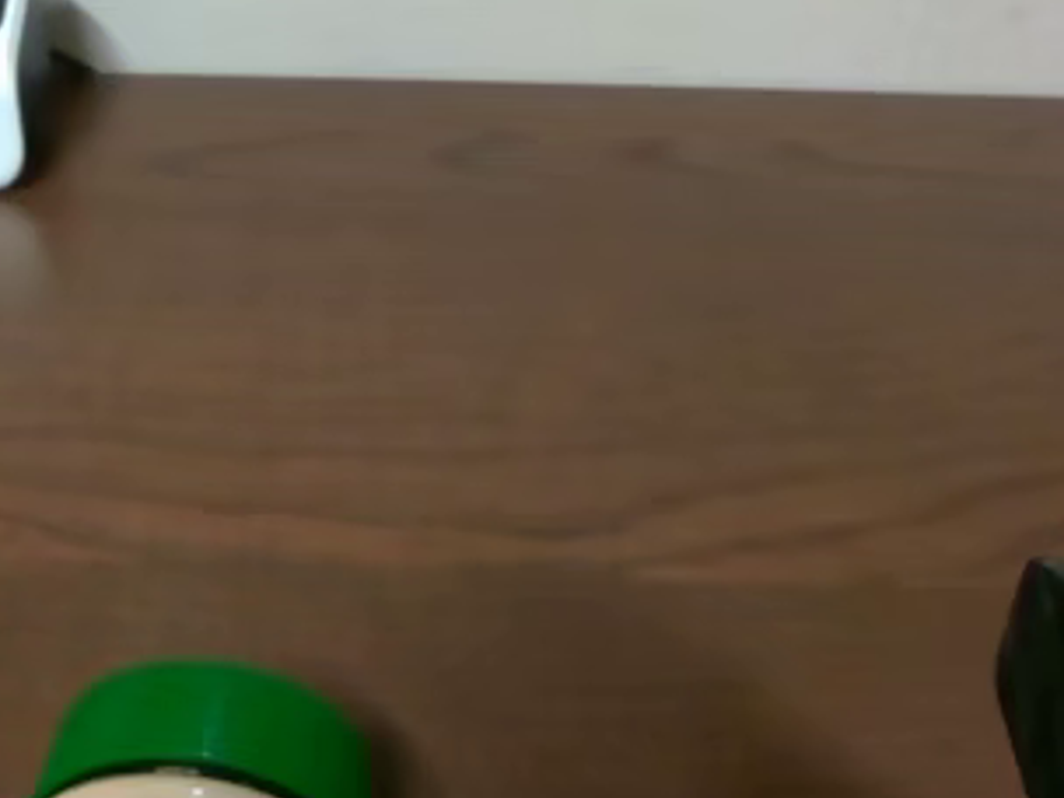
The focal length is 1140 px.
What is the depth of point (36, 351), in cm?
40.8
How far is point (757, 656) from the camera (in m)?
0.298
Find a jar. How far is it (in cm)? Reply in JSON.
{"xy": [204, 785], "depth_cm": 19.3}
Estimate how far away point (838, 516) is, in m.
0.341
